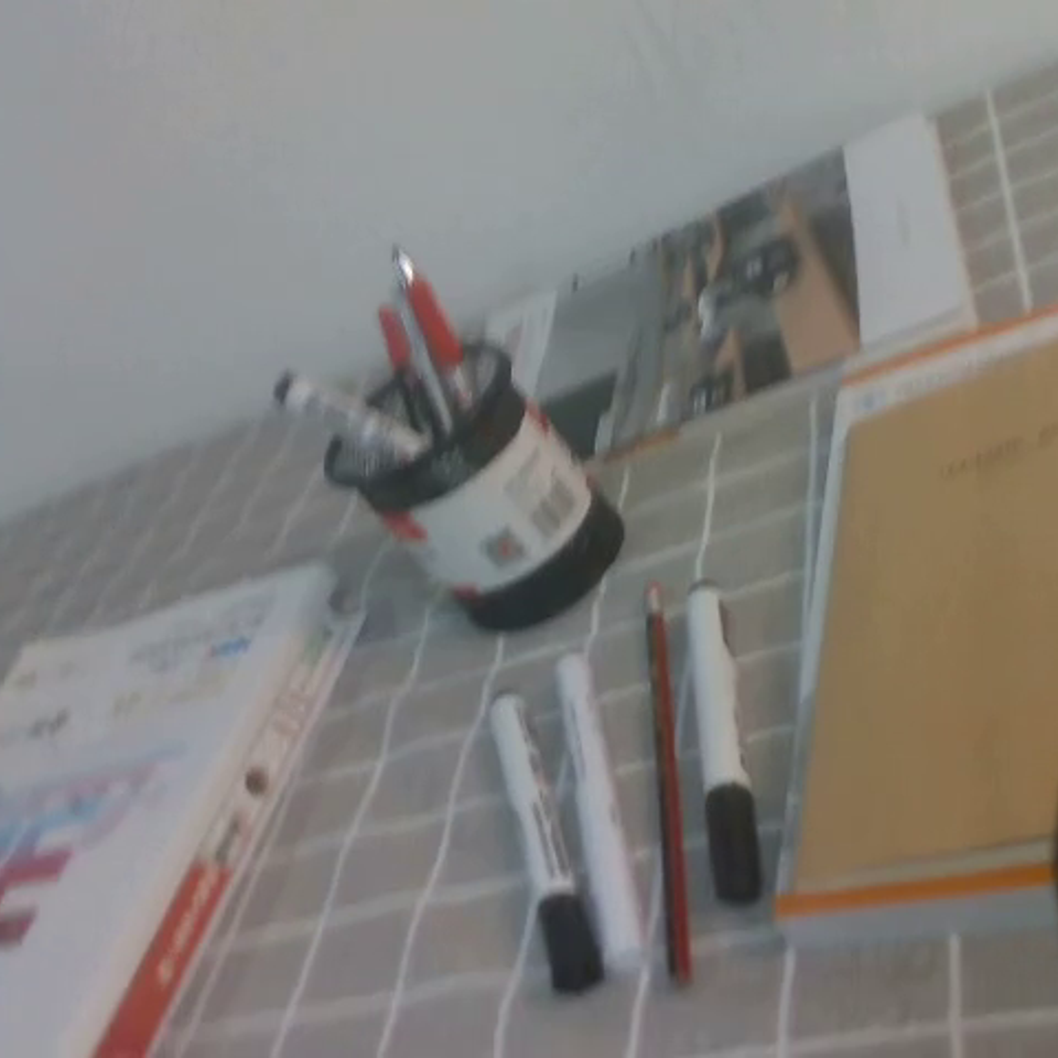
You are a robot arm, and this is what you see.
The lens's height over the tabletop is 0.295 metres.
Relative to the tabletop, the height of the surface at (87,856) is 0.031 metres.
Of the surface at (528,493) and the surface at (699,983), the surface at (528,493) is higher.
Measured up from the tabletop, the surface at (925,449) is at 0.025 metres.
